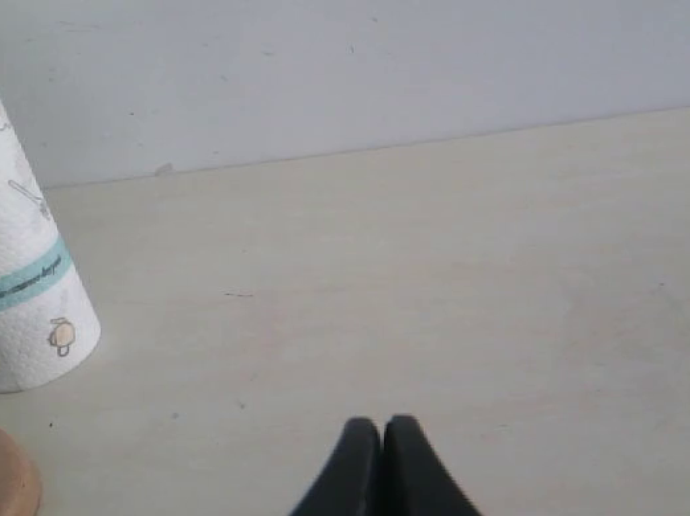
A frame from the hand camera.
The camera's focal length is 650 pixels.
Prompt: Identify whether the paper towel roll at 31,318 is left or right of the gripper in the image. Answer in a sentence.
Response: For alignment with the paper towel roll at 31,318, the direction of travel is left.

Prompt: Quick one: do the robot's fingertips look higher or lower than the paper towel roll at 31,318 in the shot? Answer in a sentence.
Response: The robot's fingertips are lower in the shot.

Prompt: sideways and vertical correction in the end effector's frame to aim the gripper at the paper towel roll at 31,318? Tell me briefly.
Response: Shift 21.1 centimeters left and 8.3 centimeters down.

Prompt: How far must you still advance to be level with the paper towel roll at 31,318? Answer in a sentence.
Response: The approach depth from the fingertips to the paper towel roll at 31,318 is about 26.9 centimeters.

